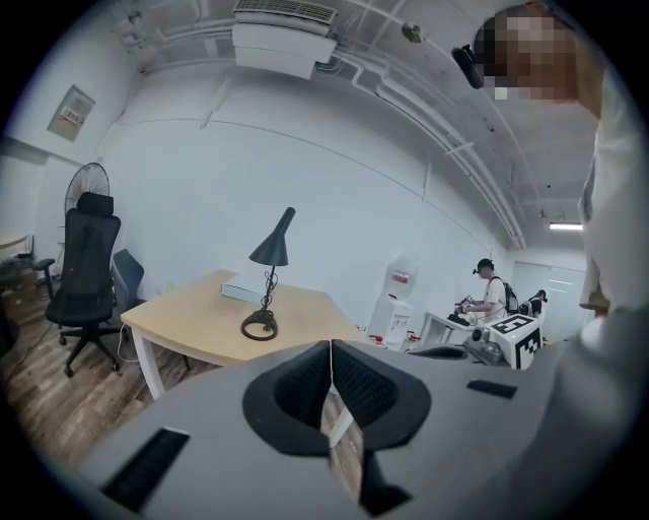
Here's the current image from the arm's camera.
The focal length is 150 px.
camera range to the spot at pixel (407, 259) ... 1.5 metres.
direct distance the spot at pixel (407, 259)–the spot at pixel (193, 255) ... 2.0 metres.
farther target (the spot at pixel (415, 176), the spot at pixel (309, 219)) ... The spot at pixel (415, 176).
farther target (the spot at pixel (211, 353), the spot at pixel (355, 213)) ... The spot at pixel (355, 213).
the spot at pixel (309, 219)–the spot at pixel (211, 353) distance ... 1.2 metres.
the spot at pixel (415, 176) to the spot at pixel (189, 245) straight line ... 2.5 metres.
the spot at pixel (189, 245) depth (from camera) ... 1.1 metres.
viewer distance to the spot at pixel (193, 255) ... 1.1 metres.
